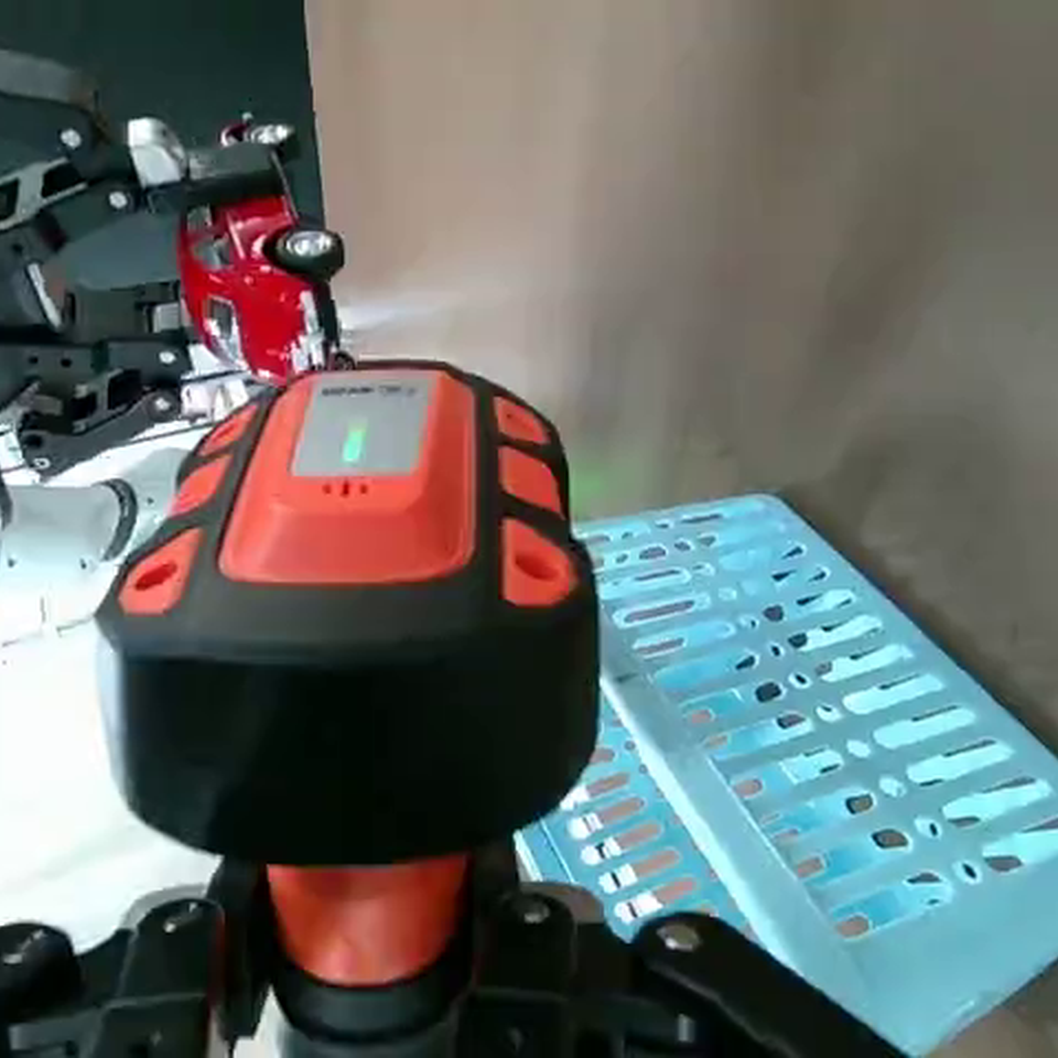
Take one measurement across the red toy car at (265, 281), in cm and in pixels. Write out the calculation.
Real span ≈ 5.7 cm
Opposite edges: (186, 301), (342, 262)
Span in pixels = √((342 - 186)² + (301 - 262)²) = 161 px
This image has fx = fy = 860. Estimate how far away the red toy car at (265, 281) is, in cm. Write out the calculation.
Depth = focal length × real span / span in pixels = 860 × 5.7 / 161 = 30.4 cm
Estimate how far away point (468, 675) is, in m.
0.10
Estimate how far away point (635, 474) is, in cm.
61.6
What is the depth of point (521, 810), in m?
0.10
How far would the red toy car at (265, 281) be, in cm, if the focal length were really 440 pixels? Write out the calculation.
Depth = focal length × real span / span in pixels = 440 × 5.7 / 161 = 15.6 cm
